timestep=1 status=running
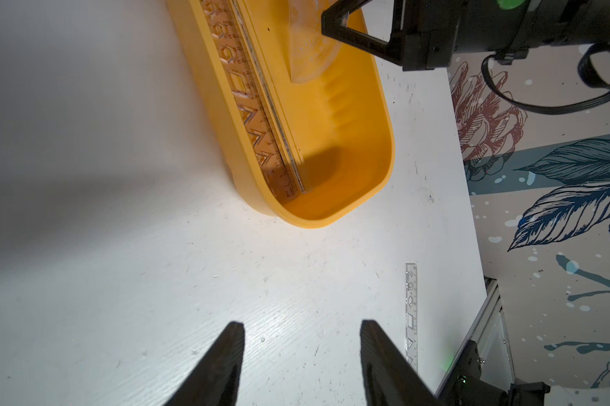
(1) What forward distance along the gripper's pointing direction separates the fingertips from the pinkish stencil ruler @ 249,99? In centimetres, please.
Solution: 16.5 centimetres.
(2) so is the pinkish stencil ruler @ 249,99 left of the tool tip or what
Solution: yep
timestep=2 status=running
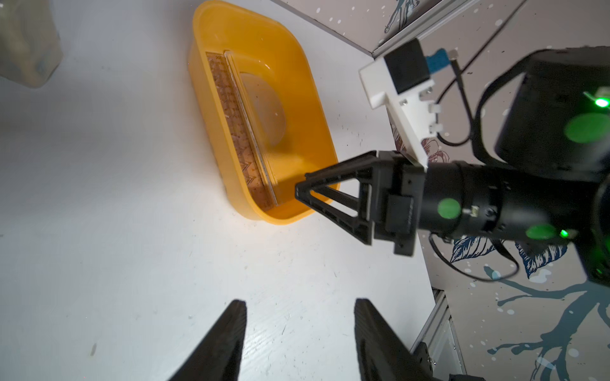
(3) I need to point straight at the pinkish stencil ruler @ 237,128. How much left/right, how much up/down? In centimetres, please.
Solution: Roughly 8.5 centimetres left and 2.3 centimetres up.
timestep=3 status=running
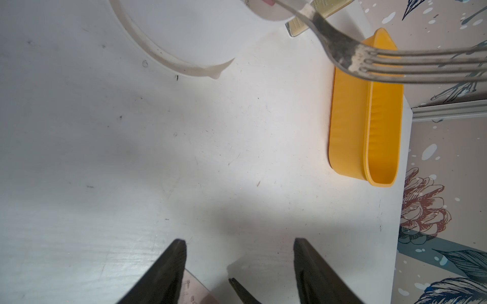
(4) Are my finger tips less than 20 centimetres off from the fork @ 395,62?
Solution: yep
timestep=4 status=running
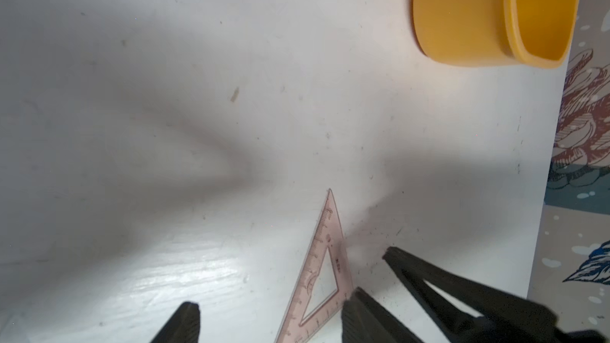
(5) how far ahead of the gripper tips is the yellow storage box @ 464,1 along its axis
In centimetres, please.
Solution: Still 12.8 centimetres.
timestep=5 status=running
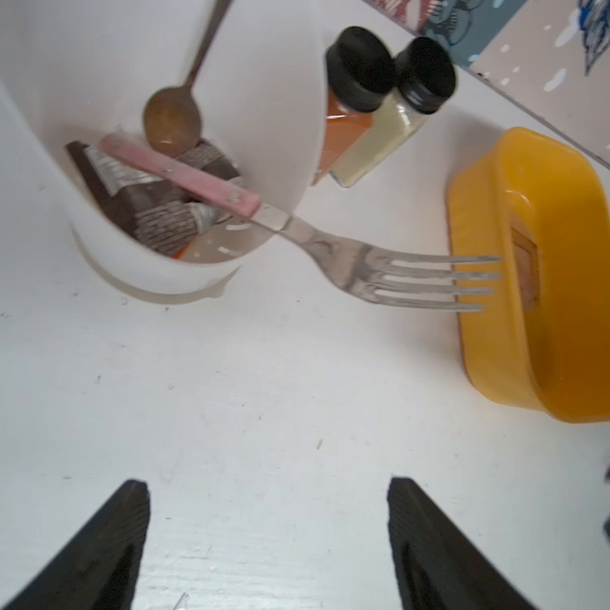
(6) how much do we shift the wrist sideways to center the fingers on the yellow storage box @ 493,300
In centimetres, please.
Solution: That's 18.8 centimetres right.
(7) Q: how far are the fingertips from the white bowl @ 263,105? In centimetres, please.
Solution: 16.7 centimetres away.
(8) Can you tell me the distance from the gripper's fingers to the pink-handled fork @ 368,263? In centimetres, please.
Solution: Estimated at 8.9 centimetres.
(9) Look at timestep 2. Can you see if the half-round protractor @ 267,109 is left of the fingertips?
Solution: yep
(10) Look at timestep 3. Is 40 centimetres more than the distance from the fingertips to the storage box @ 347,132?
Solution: yep
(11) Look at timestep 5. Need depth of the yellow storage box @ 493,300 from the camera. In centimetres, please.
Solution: About 28.7 centimetres from the camera.
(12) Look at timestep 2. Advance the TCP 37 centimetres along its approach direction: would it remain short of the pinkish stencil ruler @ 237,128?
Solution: nope
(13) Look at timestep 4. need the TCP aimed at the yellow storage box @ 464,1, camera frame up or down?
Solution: It's up.
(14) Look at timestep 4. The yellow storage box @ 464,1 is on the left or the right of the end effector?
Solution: Going by the photo, right.
